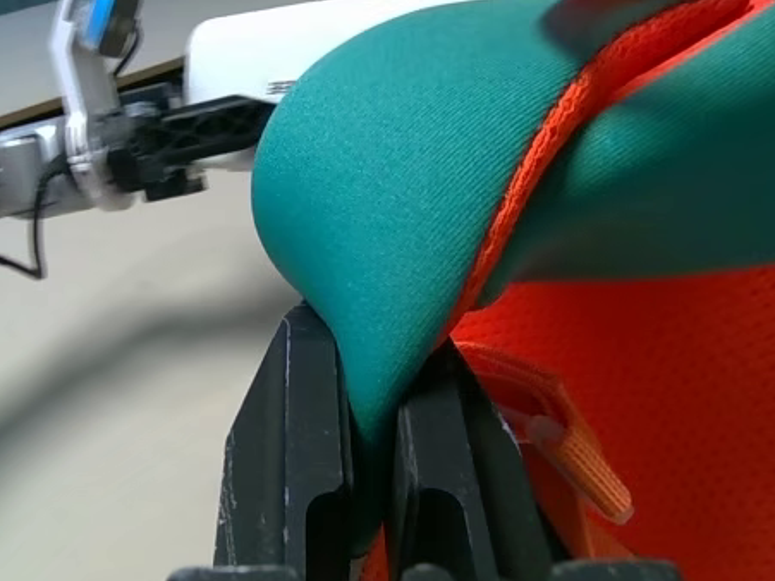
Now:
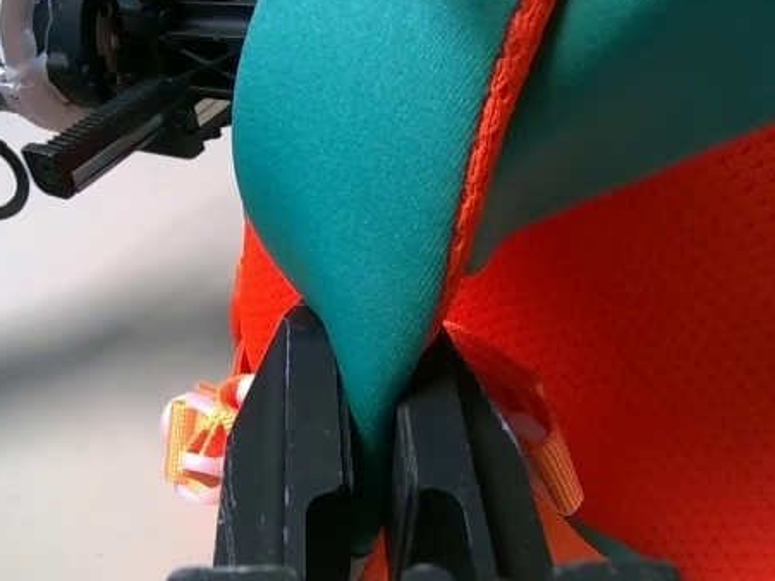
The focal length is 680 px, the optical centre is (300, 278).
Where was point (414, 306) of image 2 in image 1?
moved
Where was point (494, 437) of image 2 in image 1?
on the gripper
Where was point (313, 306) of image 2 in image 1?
on the gripper
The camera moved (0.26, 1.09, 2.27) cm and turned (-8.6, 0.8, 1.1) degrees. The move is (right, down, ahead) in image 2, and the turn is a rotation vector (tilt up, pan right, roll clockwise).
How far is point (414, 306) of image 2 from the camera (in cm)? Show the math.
In image 1: it moved, so can't triangulate
Depth ≈ 8.8 cm
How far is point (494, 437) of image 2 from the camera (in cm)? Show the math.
In image 1: it moves with the camera, so can't triangulate
Depth ≈ 8.6 cm
